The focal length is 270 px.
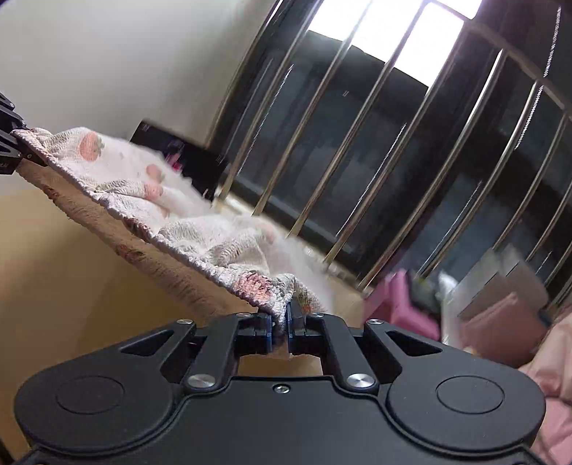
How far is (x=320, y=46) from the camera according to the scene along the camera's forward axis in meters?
0.653

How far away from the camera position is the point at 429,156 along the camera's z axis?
2.183 ft

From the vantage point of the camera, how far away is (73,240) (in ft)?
1.317

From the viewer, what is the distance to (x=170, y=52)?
576mm

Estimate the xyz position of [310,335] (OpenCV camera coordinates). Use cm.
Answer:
(0.9, 3.6, 9.1)

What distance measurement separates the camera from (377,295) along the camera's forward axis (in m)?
0.672

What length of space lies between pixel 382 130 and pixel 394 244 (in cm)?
32.2

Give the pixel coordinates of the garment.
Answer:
[182,215]

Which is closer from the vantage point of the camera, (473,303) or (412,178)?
(473,303)

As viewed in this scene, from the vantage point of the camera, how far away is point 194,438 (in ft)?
0.123

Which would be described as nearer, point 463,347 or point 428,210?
point 463,347

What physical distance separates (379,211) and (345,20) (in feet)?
1.941

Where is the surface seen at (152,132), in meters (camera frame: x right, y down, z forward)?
(-0.358, -0.271, 0.631)

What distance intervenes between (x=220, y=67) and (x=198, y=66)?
10.9 centimetres

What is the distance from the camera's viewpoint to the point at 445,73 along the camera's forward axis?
52.5 cm

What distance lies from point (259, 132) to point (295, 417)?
32.71 inches

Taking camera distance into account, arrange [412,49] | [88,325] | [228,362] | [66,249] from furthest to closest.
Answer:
[412,49] > [66,249] > [88,325] > [228,362]

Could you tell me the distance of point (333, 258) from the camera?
2.542 feet
